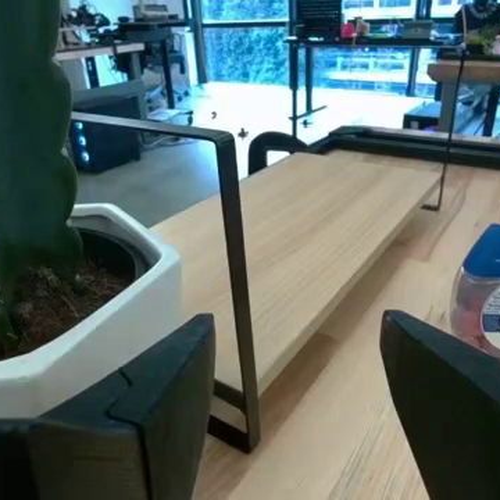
lateral correction for the pot at 2,346: Left
fingertip approach offset of the pot at 2,346: 36 mm
